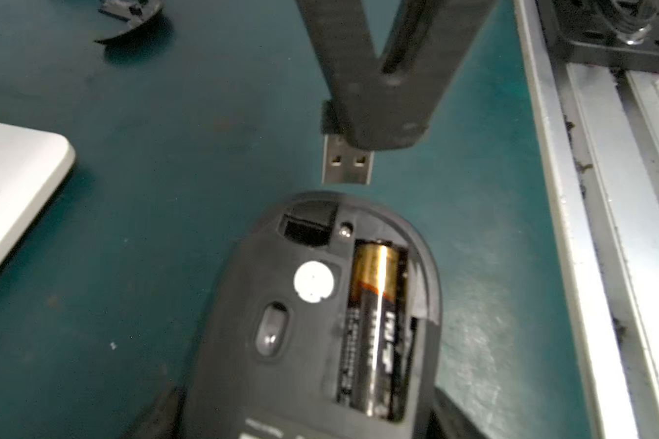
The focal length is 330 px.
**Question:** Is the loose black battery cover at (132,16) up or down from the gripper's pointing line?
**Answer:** Shift up.

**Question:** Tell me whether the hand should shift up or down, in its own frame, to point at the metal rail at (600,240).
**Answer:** Go up.

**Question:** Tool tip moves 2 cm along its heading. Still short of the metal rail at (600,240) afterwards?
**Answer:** Yes.

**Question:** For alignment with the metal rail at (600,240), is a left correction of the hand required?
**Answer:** No.

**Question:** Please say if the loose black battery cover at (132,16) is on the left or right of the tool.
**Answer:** That's left.

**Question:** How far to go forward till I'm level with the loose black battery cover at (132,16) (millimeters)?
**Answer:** 175 mm in the pointing direction.

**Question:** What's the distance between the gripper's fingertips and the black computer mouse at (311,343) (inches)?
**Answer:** 1.4 in in a straight line.

